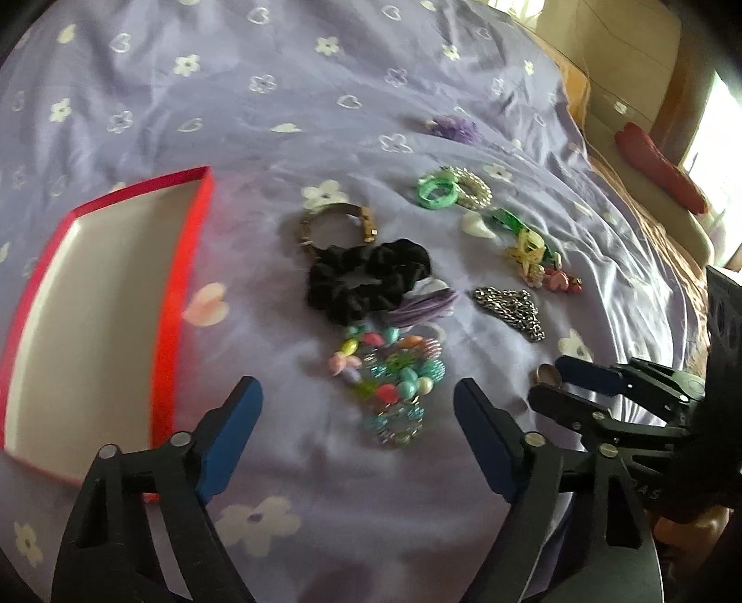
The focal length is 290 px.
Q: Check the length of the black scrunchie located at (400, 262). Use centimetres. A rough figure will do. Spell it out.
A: eight centimetres
